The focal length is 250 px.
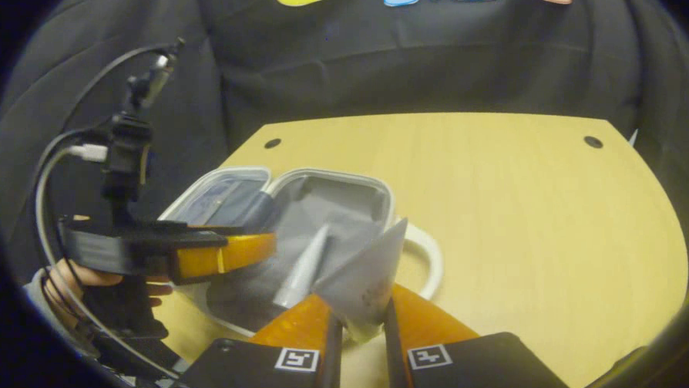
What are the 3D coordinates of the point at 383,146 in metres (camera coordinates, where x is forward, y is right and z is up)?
(0.592, 0.096, 0.131)

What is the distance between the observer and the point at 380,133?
65.2 centimetres

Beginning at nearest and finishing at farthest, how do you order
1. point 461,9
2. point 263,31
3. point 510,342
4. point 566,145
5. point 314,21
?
point 510,342 < point 566,145 < point 461,9 < point 314,21 < point 263,31

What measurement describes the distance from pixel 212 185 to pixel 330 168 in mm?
274

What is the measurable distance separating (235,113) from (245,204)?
0.779 m

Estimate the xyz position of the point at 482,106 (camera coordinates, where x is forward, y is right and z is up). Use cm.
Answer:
(65.1, 44.1, 31.1)

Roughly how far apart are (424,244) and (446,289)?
76 mm

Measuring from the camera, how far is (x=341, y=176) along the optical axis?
0.414 m

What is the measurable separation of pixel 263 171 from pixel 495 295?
0.452 metres

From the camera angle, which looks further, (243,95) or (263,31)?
(243,95)

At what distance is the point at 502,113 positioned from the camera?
632 millimetres

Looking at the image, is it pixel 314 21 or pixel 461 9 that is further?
pixel 314 21

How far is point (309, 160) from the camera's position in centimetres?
62.4

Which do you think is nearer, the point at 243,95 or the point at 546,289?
the point at 546,289

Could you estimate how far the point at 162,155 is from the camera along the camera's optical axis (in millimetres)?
884

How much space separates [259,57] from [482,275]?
1050 mm

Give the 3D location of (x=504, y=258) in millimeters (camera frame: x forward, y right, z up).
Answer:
(279, 218, -105)

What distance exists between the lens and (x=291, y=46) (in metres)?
0.739

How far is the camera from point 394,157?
0.544 m

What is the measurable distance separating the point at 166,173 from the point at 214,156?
0.282 meters

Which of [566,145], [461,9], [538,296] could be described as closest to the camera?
[538,296]

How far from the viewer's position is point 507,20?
41.2 cm

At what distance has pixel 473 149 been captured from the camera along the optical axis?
0.497 m
